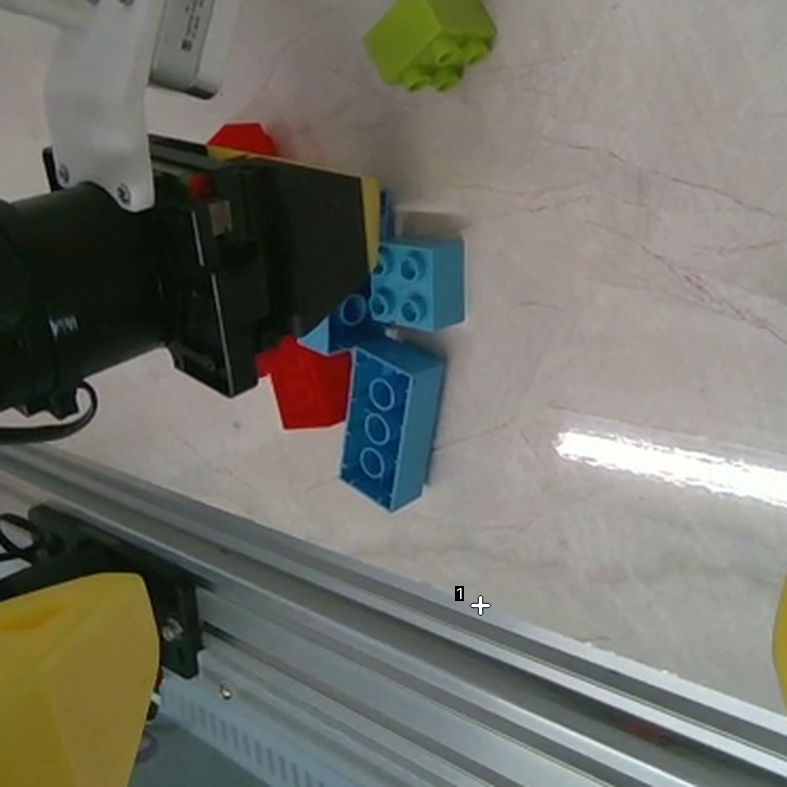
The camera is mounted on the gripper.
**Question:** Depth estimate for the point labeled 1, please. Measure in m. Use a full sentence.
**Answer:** The camera sees the point labeled 1 at a depth of 0.35 m.

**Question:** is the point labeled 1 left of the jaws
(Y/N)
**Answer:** N.

